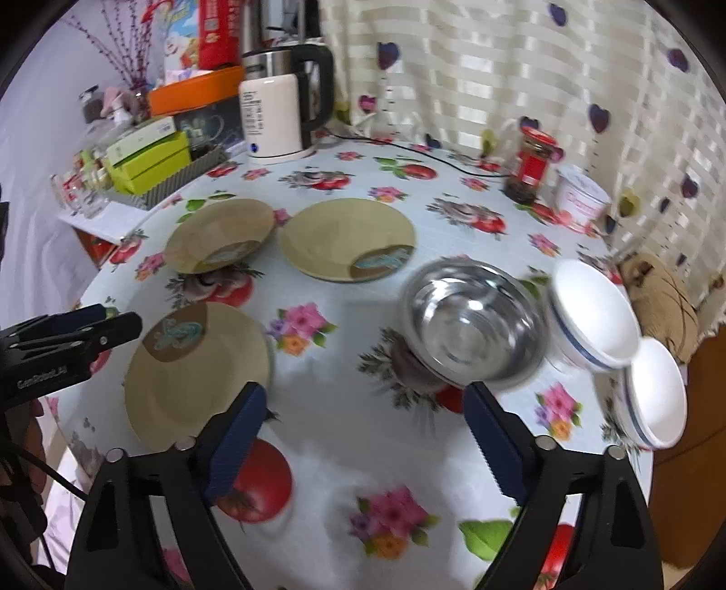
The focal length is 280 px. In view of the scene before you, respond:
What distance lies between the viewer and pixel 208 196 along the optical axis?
392mm

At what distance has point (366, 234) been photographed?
314 mm

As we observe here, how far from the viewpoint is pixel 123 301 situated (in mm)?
254

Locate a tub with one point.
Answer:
(581, 200)

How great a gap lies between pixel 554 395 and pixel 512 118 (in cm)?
49.3

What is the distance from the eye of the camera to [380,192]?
0.390 m

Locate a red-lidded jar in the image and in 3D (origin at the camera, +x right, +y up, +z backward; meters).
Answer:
(531,168), at (0.276, 0.229, -0.354)

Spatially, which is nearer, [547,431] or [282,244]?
[547,431]

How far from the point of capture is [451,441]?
182mm

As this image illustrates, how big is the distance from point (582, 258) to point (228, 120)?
0.794 metres

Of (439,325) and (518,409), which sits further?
(439,325)

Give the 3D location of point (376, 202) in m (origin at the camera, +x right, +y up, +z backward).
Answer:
(0.018, 0.135, -0.337)

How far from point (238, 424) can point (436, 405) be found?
0.158m

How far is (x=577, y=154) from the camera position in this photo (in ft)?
1.276

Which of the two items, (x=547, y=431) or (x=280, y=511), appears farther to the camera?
(x=547, y=431)

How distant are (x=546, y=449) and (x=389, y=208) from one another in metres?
0.315

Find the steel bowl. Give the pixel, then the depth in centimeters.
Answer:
(472,327), 24.4 centimeters

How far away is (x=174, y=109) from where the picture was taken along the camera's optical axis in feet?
1.393

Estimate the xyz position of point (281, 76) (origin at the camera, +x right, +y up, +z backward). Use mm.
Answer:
(-141, 403, -343)

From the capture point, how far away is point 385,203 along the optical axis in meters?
0.368
